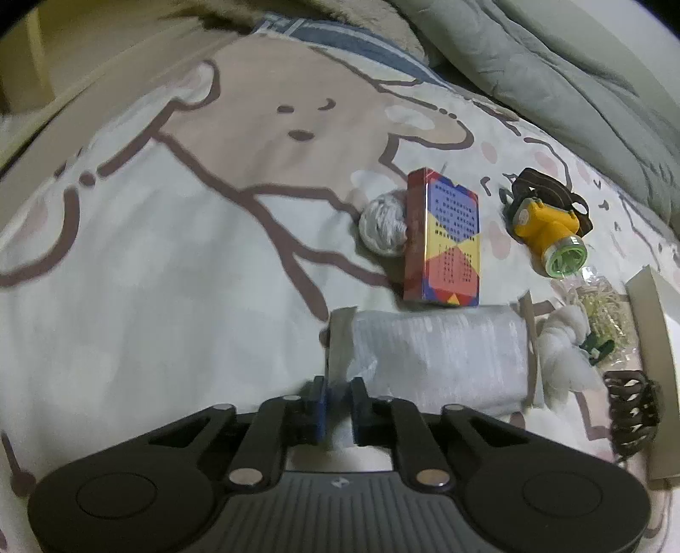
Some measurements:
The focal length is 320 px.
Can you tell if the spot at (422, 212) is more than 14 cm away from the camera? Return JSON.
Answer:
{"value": true}
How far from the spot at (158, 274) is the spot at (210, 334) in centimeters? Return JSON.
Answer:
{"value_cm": 4.9}
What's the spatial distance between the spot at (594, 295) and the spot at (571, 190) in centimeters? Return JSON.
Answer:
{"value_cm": 20.8}
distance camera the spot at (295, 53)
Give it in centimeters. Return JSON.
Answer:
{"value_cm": 31.0}
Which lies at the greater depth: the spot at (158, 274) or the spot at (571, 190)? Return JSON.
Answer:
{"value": "spot at (571, 190)"}
